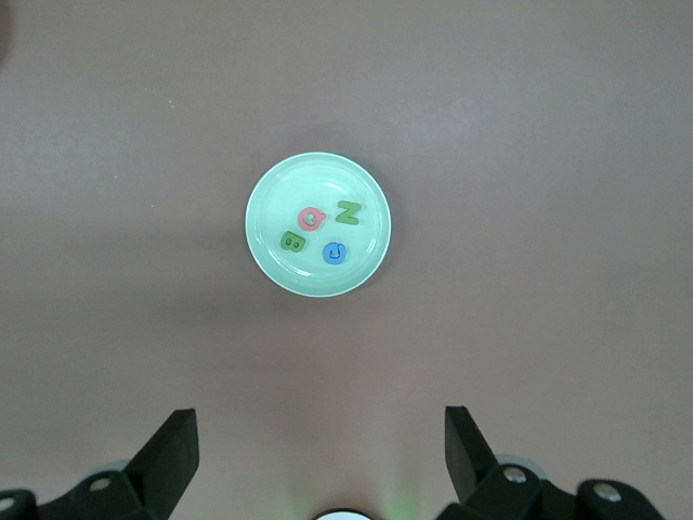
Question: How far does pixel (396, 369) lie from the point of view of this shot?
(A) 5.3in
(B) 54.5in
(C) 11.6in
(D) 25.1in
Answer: D

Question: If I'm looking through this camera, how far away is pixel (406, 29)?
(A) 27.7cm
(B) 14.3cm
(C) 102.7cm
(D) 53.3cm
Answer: D

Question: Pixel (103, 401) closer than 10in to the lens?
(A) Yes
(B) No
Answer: B

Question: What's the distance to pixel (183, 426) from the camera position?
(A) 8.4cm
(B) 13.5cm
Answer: B

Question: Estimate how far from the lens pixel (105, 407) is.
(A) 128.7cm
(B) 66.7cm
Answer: B

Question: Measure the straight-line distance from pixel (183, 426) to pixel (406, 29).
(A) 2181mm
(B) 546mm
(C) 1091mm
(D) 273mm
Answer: B

